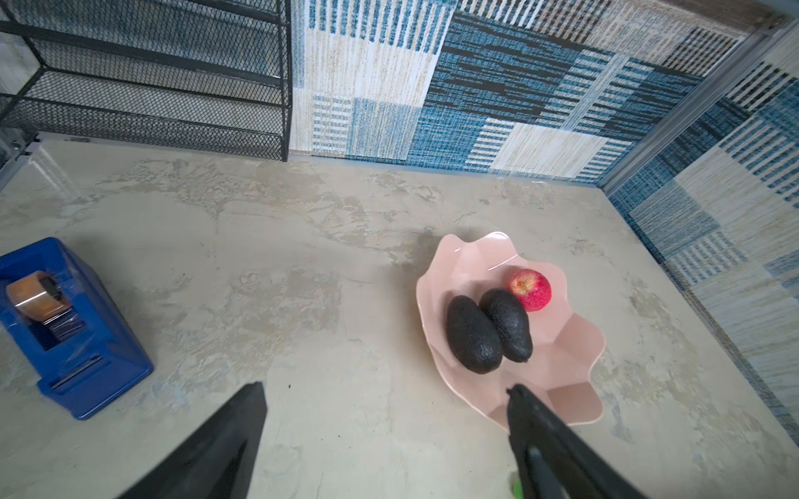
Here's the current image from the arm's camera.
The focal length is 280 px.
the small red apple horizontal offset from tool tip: Right by 19.4 cm.
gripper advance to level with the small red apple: 25.6 cm.
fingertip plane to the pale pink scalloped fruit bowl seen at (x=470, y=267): 30.4 cm.
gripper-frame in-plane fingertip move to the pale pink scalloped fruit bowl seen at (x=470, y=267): Right by 12.7 cm, down by 13.8 cm.
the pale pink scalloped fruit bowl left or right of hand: Right.
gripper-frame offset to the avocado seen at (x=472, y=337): Right by 10.0 cm, down by 15.4 cm, forward by 18.5 cm.
